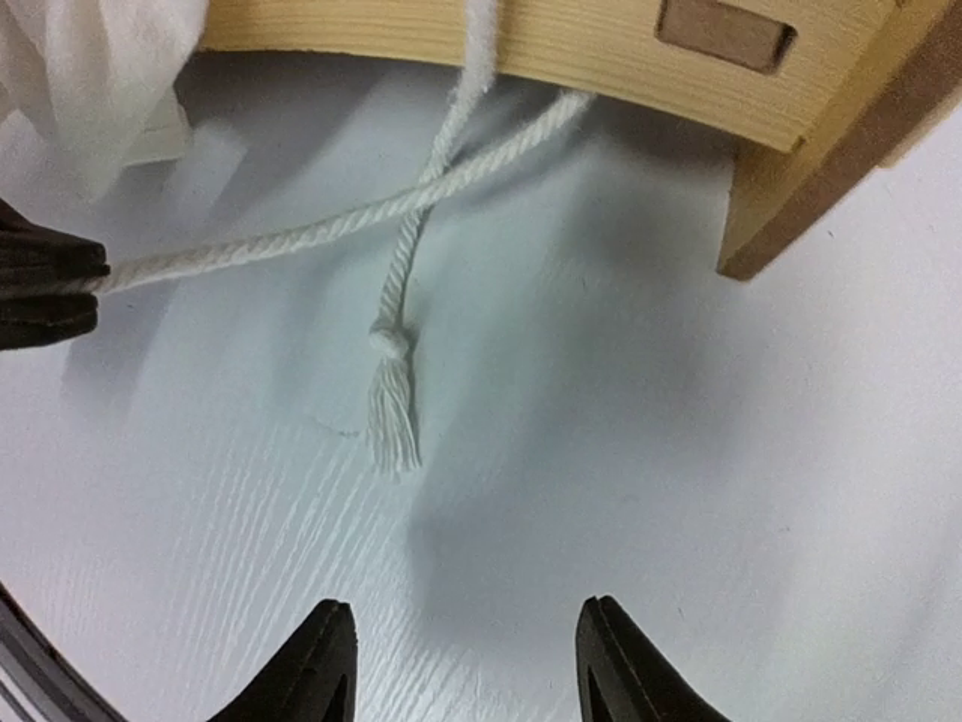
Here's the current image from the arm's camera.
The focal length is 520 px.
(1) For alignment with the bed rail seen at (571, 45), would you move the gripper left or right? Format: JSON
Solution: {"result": "right"}
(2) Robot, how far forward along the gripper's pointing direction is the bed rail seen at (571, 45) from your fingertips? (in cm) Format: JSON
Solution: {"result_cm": 3.7}
